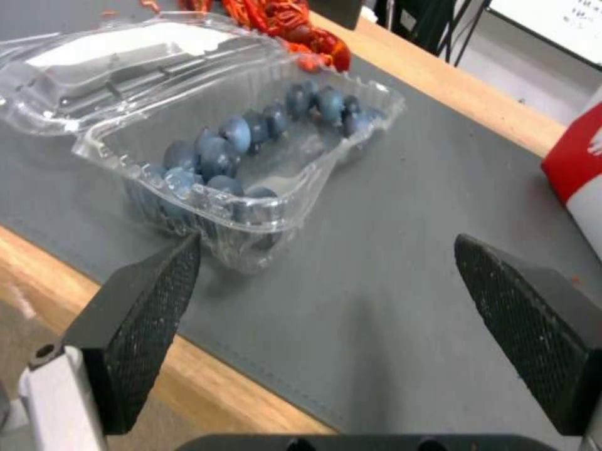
Of the point at (x=292, y=122) and the point at (x=160, y=352), which sits deeper in the scene?
Answer:
the point at (x=292, y=122)
farther from camera: the point at (x=125, y=299) or the point at (x=223, y=252)?
Answer:
the point at (x=223, y=252)
What is the Euclidean distance between the point at (x=297, y=349) and the point at (x=160, y=352)? [cm]
Answer:
about 5.7cm
Estimate how far the point at (x=292, y=122) lies from the point at (x=223, y=252) in the physical scene. [cm]
Answer:
about 11.8cm
How do the point at (x=305, y=34) and the point at (x=297, y=349) compare, which is closer to the camera?
Answer:
the point at (x=297, y=349)
